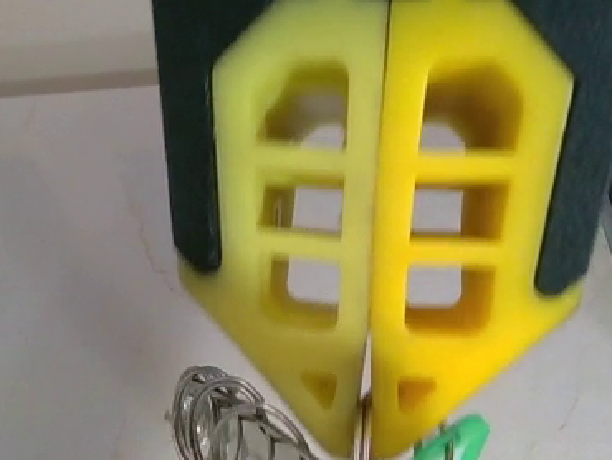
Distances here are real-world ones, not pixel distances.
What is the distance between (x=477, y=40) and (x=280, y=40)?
2.1 cm

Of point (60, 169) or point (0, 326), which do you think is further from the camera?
point (60, 169)

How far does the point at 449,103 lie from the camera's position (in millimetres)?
82

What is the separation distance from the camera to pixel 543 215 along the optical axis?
0.07 m

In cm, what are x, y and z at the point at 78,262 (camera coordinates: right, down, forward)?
(-15.9, 2.3, 45.1)

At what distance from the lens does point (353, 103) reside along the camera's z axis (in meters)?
0.07

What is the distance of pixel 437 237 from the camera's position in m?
0.08

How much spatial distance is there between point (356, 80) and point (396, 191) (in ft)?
0.04

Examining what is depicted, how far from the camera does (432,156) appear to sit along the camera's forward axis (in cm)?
7.4

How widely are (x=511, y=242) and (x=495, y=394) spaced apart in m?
0.27

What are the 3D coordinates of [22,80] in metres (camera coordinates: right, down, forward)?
(-0.328, -0.173, 0.752)

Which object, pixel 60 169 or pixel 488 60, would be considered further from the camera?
pixel 60 169

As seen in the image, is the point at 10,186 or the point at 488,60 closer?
the point at 488,60

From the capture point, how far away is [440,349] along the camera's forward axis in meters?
0.08

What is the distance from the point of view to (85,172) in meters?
0.54

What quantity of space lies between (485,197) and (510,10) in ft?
0.07

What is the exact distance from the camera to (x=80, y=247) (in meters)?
0.46

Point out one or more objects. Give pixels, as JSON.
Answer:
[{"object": "keyring", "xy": [243, 447]}, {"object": "key", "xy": [447, 449]}]
